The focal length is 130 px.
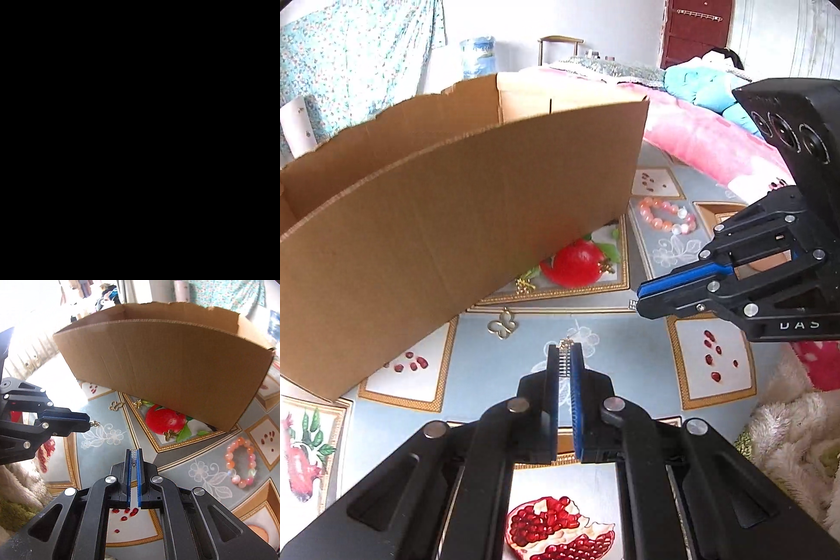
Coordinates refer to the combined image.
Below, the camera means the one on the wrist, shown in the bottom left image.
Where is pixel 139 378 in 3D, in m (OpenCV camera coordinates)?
(0.000, -0.049, 0.153)

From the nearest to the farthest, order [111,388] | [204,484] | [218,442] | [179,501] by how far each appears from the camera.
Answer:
[179,501], [204,484], [218,442], [111,388]

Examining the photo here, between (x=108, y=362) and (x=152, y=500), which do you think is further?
(x=108, y=362)

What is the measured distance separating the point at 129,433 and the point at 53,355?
258.1cm

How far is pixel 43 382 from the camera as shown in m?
0.29

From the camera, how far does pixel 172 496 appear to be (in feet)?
0.21

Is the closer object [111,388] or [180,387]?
[180,387]

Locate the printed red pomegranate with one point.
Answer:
(164, 418)

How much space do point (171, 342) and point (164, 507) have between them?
114 mm

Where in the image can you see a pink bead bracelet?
(239, 463)

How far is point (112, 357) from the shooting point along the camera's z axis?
144 millimetres

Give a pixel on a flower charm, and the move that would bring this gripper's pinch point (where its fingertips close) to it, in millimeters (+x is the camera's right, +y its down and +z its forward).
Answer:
(170, 434), offset (38, -21, 22)

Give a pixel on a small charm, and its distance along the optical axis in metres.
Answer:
(138, 404), 0.184 metres

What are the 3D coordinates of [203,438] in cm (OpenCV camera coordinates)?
(7.4, 2.1, 14.2)

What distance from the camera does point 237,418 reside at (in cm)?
11.3

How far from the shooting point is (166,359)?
109 mm

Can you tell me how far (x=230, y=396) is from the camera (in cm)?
10.0

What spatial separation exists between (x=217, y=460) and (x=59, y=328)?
8.707ft

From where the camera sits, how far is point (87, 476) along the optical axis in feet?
0.44

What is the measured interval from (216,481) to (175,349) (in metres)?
0.13

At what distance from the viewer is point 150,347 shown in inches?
4.18
